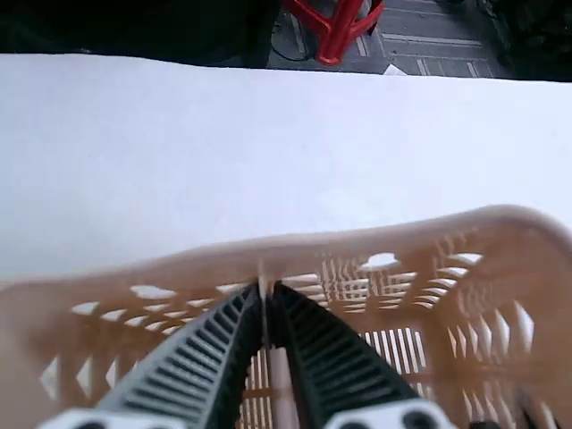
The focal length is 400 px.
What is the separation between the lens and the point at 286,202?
319 mm

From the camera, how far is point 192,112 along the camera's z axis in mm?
332

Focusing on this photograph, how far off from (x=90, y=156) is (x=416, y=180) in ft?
0.861

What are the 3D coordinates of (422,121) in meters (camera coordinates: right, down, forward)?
(0.125, -0.088, 0.371)

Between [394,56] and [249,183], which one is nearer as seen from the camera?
[249,183]

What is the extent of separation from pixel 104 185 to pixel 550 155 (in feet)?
1.303

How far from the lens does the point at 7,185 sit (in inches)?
11.29

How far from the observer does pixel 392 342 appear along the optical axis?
244 millimetres

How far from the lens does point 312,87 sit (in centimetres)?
36.3

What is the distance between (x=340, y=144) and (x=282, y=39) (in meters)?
1.142

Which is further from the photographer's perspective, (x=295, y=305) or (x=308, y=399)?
(x=295, y=305)

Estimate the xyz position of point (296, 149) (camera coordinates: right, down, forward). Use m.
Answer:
(0.008, -0.056, 0.337)

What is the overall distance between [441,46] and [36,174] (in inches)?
63.12

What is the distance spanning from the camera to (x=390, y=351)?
0.797 feet

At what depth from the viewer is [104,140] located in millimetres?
311

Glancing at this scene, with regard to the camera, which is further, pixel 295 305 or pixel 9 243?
pixel 9 243

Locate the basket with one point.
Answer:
(428,260)

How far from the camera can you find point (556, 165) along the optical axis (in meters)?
0.381
